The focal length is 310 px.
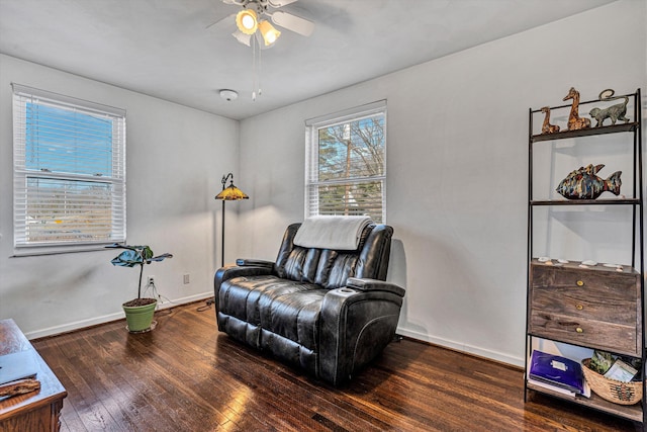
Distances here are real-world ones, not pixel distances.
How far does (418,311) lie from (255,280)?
1464 mm

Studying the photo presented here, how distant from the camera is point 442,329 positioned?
2.60 metres

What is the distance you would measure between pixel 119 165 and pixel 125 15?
1.67 m

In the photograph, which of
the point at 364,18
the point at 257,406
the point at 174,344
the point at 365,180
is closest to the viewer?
the point at 257,406

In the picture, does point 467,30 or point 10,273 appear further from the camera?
point 10,273

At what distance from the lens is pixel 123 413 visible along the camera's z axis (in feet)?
5.63

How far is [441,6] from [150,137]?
123 inches

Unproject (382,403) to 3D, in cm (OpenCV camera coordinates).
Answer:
(35, 110, 182)

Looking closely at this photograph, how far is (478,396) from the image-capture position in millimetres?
1893

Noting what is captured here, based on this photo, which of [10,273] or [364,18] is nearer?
[364,18]

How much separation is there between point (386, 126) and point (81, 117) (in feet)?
9.77

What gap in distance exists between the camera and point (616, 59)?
1.94 metres

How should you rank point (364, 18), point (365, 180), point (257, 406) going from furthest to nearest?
point (365, 180) → point (364, 18) → point (257, 406)

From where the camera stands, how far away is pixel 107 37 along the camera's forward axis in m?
2.33

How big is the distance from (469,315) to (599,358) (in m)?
0.81

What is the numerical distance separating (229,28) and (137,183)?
2.15m

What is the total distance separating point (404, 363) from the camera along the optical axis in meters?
2.31

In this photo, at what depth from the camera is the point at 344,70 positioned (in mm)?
2844

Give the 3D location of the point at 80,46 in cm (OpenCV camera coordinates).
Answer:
(-193, -134, 244)

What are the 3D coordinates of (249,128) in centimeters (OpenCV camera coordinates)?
(-103, -120, 427)

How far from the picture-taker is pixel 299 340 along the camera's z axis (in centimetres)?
206

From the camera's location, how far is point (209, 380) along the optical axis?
205 cm

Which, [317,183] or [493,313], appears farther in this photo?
[317,183]
